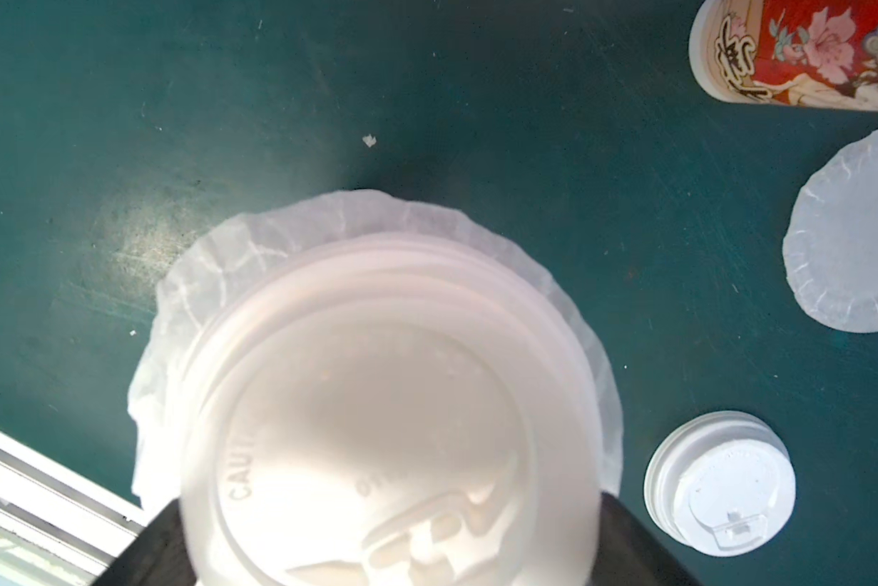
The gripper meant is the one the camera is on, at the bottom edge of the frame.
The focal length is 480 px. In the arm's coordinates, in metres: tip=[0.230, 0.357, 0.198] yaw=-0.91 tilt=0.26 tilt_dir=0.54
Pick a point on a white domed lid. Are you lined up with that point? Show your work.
White domed lid: at (361, 433)
Spot straight below the gripper: (380, 539)
Error right in the image ≈ -0.004 m
Error up in the image ≈ 0.023 m
Image right, in the arm's axes = (cos(yaw), sin(yaw)) = (cos(-0.91), sin(-0.91)) = (0.614, -0.790)
Image up, in the arm's axes = (-sin(yaw), cos(yaw)) = (0.790, 0.614)
Move = error right * image right + error up * image up = -0.004 * (0.614, -0.790) + 0.023 * (0.790, 0.614) = (0.016, 0.017) m
Target = tip + move = (0.230, 0.357) + (0.016, 0.017) = (0.246, 0.374) m
Distance to move = sqrt(0.016^2 + 0.017^2) = 0.023 m
Lined up (within 0.02 m)? 0.023 >= 0.02, so no
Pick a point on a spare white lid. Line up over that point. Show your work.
Spare white lid: at (721, 482)
Spot straight below the gripper: (380, 539)
Error right in the image ≈ 0.222 m
Error up in the image ≈ -0.115 m (measured parallel to the ground, though from here the point appears above the landing spot)
Image right, in the arm's axes = (cos(yaw), sin(yaw)) = (cos(-0.91), sin(-0.91)) = (0.614, -0.790)
Image up, in the arm's axes = (-sin(yaw), cos(yaw)) = (0.790, 0.614)
Move = error right * image right + error up * image up = 0.222 * (0.614, -0.790) + (-0.115) * (0.790, 0.614) = (0.045, -0.246) m
Target = tip + move = (0.230, 0.357) + (0.045, -0.246) = (0.275, 0.111) m
Distance to move = sqrt(0.045^2 + (-0.246)^2) = 0.250 m
Already lined up (within 0.02 m)? 0.250 >= 0.02, so no
